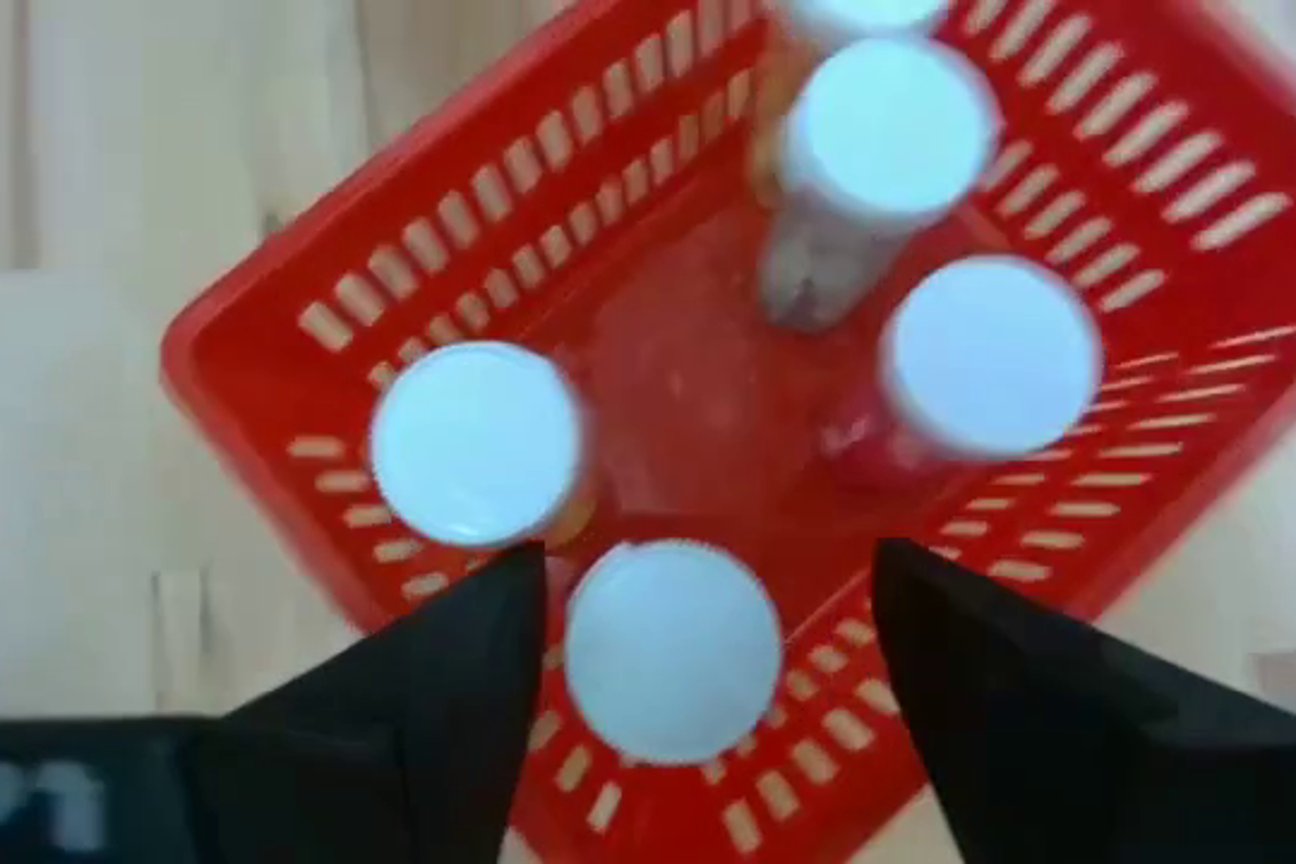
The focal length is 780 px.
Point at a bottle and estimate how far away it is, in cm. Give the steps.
Position in the image: (889, 147)
Endpoints: (789, 112), (913, 233)
Apparent span = sqrt((913 - 789)^2 + (233 - 112)^2) = 173 px
Physical span ≈ 2.4 cm
Distance = focal length * physical span / apparent span = 780 * 2.4 / 173 = 10.8 cm
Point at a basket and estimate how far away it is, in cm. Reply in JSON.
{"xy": [548, 226], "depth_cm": 14.9}
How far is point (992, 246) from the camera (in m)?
0.168
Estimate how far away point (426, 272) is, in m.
0.135
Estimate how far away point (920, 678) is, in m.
0.090
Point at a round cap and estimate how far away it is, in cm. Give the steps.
Position in the image: (675, 646)
Endpoints: (673, 541), (673, 764)
Apparent span = 764 - 541 = 223 px
Physical span ≈ 2.8 cm
Distance = focal length * physical span / apparent span = 780 * 2.8 / 223 = 9.8 cm
